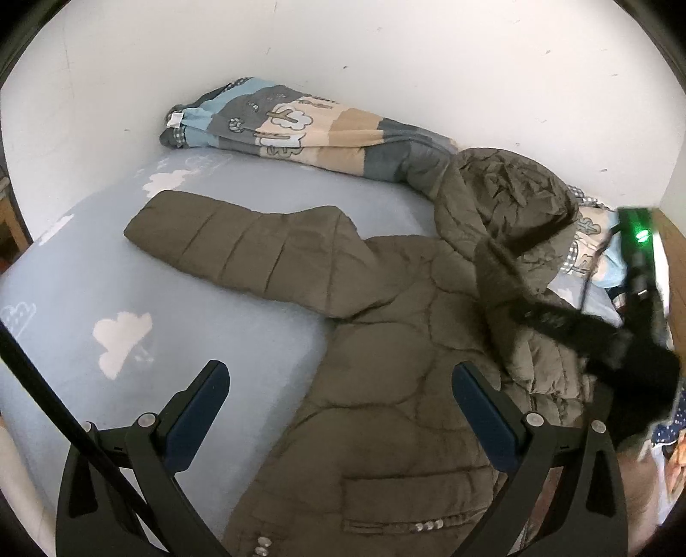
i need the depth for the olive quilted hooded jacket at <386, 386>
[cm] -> 22.9 cm
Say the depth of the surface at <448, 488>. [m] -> 0.165 m
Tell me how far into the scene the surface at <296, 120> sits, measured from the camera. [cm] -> 58.1 cm
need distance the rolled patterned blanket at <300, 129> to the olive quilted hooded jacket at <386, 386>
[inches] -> 23.7 in
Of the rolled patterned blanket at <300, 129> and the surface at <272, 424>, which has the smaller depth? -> The surface at <272, 424>
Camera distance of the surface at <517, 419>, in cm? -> 6.3 cm
